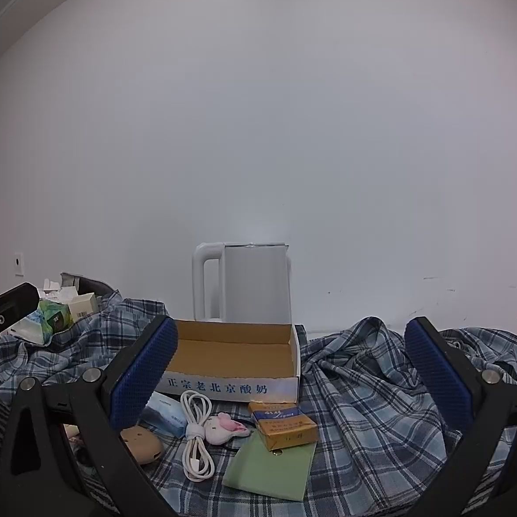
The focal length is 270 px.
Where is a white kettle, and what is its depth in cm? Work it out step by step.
Pixel: (254, 272)
Edge pixels: (193, 283), (289, 283)
Apparent size = 289 - 193 = 96 px
Actual size ≈ 18.5 cm
Depth = focal length · actual size / apparent size = 270 · 18.5 / 96 = 52.0 cm
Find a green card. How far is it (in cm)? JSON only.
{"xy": [257, 470], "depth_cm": 17.2}
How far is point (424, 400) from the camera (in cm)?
24.8
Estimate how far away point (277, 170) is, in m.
0.609
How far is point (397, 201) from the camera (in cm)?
60.1
